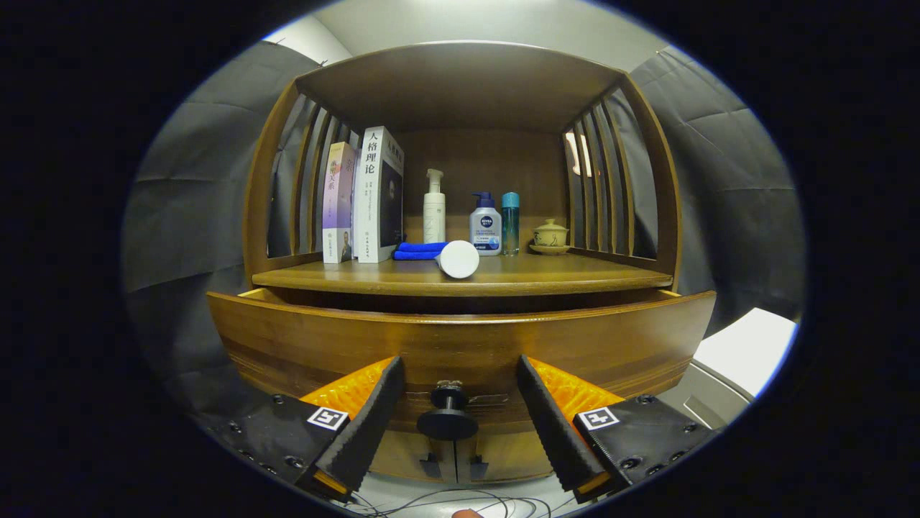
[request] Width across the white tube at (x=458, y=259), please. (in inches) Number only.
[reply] 1.5
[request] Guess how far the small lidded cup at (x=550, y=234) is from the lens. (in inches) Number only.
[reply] 17.7
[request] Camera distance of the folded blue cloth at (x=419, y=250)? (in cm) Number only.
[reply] 38.1
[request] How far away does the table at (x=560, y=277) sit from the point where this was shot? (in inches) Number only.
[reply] 9.3
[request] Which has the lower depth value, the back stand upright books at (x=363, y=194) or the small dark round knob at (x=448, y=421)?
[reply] small dark round knob
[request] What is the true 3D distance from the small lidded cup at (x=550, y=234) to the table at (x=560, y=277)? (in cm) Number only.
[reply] 24.0
